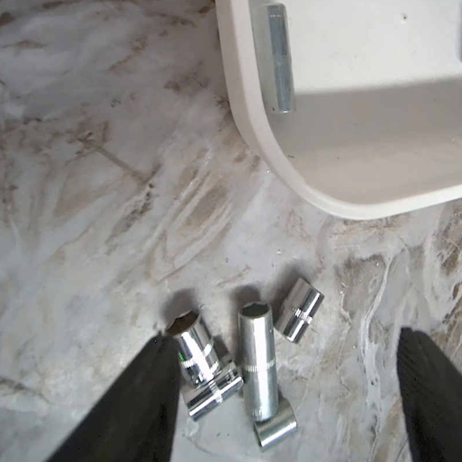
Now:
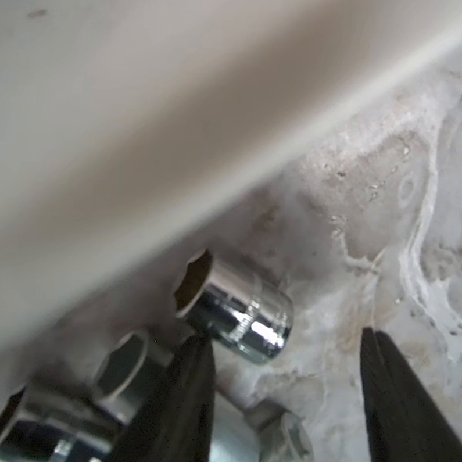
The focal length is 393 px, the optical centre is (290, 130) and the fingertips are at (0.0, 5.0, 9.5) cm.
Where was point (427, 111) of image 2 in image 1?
[389, 250]
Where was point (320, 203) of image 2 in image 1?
[340, 274]
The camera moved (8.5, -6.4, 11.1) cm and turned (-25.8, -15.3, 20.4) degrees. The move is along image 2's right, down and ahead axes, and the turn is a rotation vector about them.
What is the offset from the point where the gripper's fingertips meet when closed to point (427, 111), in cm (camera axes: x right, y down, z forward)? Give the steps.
Same point in image 1: (389, 250)
Lens distortion: small, but non-square pixels can throw off triangulation
Estimated depth ≈ 9.7 cm
Right of the camera = (x - centre x) · depth / focal length = (427 - 290) · 9.7 / 393 = 3.4 cm
Down from the camera = (y - centre y) · depth / focal length = (111 - 130) · 9.7 / 393 = -0.5 cm
Offset = (right, down, depth) - fingertips = (3.4, -0.5, 9.7) - (0.0, 5.0, 9.5) = (3.4, -5.5, 0.2) cm
If I closed now, would that point be between the fingertips? no
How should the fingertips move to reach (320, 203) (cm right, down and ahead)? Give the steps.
Same point in image 1: (340, 274)
Lens distortion: small, but non-square pixels can throw off triangulation
Estimated depth ≈ 9.8 cm
Right of the camera = (x - centre x) · depth / focal length = (320 - 290) · 9.8 / 393 = 0.7 cm
Down from the camera = (y - centre y) · depth / focal length = (203 - 130) · 9.8 / 393 = 1.8 cm
Offset = (right, down, depth) - fingertips = (0.7, 1.8, 9.8) - (0.0, 5.0, 9.5) = (0.7, -3.2, 0.3) cm
If I closed now, would that point be between the fingertips? no
